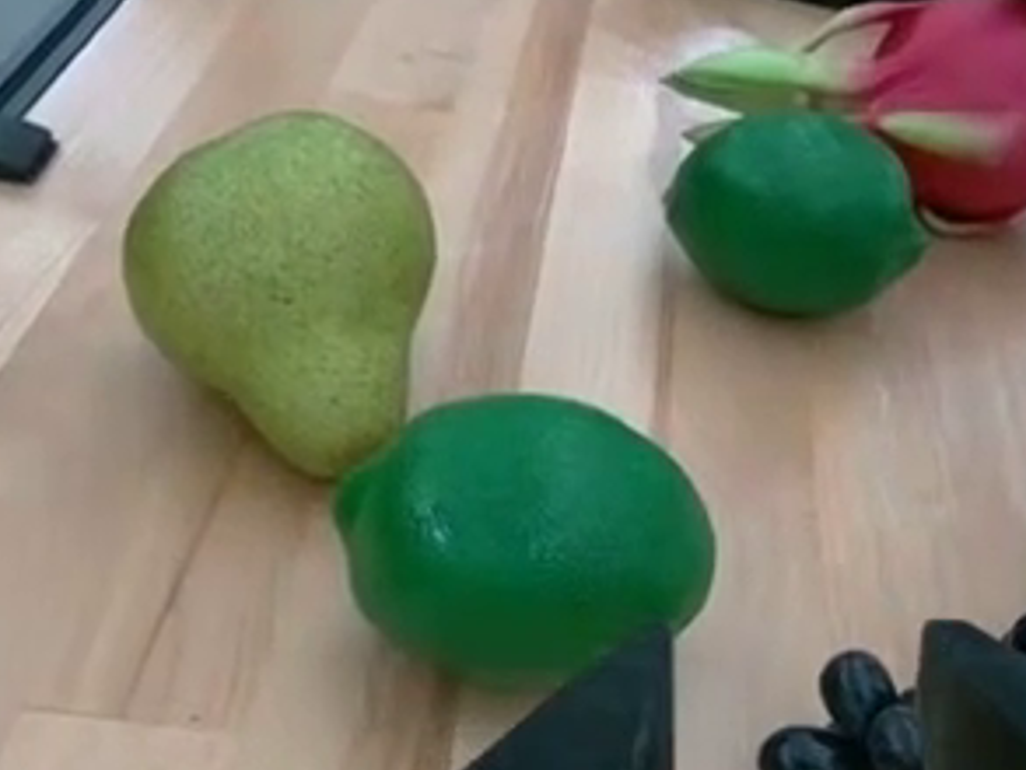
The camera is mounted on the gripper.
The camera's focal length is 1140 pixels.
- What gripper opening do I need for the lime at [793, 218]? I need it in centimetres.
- 7.4 centimetres
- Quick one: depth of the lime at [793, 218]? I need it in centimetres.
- 36.3 centimetres
